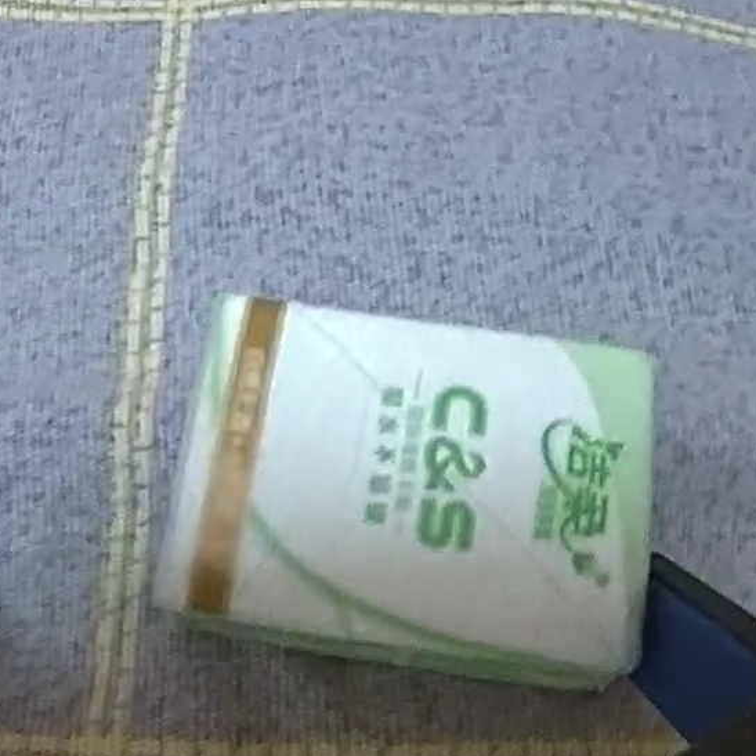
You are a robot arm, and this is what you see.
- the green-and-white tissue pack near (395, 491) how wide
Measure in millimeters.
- 60 mm wide.
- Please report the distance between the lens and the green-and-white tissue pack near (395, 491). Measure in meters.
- Maybe 0.125 m.
